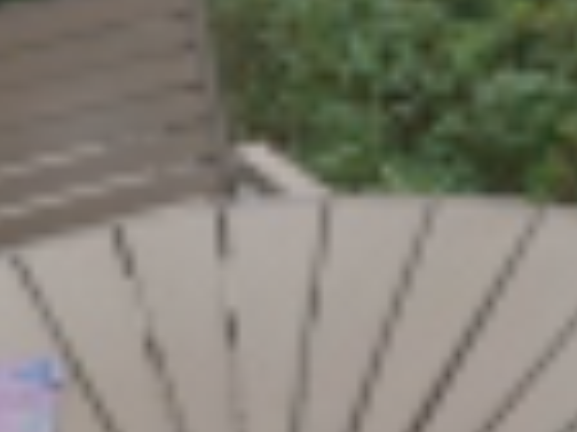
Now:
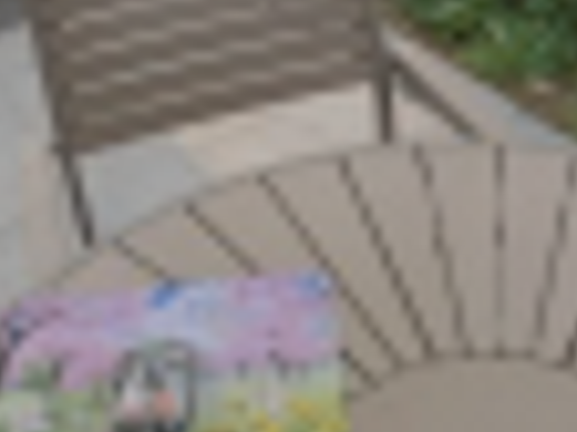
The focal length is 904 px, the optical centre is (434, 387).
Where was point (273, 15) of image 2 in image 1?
[99, 118]
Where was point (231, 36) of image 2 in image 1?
[52, 143]
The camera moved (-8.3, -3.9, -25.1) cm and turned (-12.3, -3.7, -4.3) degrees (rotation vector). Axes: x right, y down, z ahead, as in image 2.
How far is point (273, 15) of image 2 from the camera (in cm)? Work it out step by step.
In image 1: (99, 118)
Lens distortion: too large to triangulate
Depth ≈ 119.7 cm
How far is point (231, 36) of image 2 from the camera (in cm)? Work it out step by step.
In image 1: (52, 143)
Lens distortion: too large to triangulate
Depth ≈ 118.9 cm
